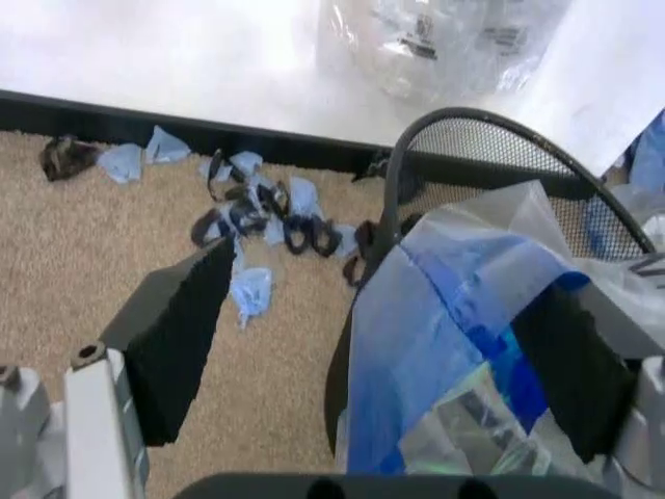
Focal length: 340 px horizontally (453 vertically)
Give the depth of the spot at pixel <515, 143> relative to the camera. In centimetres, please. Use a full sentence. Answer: In camera coordinates, the spot at pixel <515, 143> has a depth of 31.1 cm.
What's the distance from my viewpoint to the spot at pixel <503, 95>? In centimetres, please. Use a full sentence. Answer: From the viewpoint of this photo, the spot at pixel <503, 95> is 54.2 cm away.
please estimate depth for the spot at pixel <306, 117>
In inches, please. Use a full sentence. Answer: The camera is separated from the spot at pixel <306, 117> by 20.7 in.
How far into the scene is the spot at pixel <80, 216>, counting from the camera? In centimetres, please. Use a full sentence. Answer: The z-distance from the camera to the spot at pixel <80, 216> is 44.6 cm.
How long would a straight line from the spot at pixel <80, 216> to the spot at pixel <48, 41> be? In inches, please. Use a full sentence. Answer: The direct distance between the spot at pixel <80, 216> and the spot at pixel <48, 41> works out to 6.4 in.
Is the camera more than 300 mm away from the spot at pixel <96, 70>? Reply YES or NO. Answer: YES.
